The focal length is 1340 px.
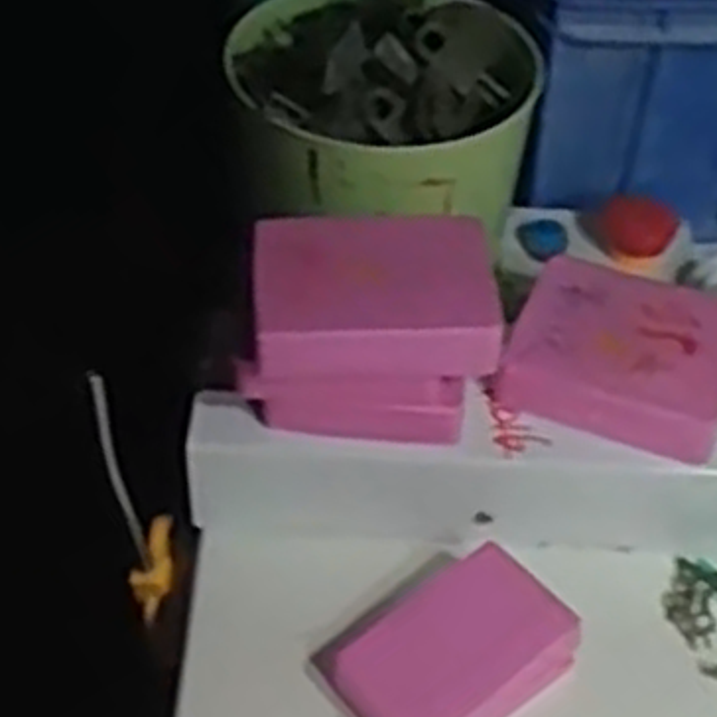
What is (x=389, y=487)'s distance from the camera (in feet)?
1.54

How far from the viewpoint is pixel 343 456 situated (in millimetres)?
462

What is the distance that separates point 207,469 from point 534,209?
7.72 inches

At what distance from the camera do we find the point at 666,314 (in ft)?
1.58

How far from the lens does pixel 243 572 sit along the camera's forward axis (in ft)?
1.52

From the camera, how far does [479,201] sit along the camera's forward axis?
0.49 meters

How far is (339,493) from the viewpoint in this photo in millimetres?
474

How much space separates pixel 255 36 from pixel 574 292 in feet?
0.52

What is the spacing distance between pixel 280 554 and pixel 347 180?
13.4 centimetres

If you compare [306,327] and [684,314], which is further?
[684,314]

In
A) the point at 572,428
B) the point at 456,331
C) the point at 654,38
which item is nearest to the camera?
the point at 456,331

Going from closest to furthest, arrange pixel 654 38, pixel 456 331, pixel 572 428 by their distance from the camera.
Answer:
1. pixel 456 331
2. pixel 572 428
3. pixel 654 38

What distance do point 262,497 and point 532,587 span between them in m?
0.10

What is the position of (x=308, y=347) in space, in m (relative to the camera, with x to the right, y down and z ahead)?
(-0.016, -0.003, 0.422)

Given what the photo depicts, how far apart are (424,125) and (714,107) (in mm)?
159

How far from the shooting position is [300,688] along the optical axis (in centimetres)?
43.7

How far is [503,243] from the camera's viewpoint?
22.08 inches

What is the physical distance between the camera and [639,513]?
0.47m

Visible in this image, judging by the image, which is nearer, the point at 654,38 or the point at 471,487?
the point at 471,487

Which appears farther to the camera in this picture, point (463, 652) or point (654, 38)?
point (654, 38)

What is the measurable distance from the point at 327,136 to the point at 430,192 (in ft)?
0.14

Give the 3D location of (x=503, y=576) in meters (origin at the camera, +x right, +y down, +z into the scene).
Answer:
(0.048, 0.073, 0.444)

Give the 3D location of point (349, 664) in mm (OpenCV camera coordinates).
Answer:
(-3, 97, 423)
